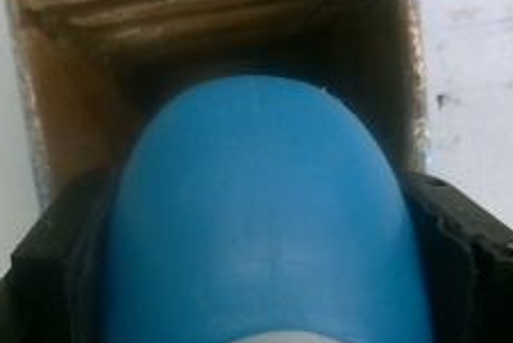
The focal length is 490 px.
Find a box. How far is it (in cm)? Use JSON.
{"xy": [293, 10], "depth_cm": 18.3}
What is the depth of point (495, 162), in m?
0.287
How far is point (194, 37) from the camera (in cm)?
20.6
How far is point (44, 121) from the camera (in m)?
0.136
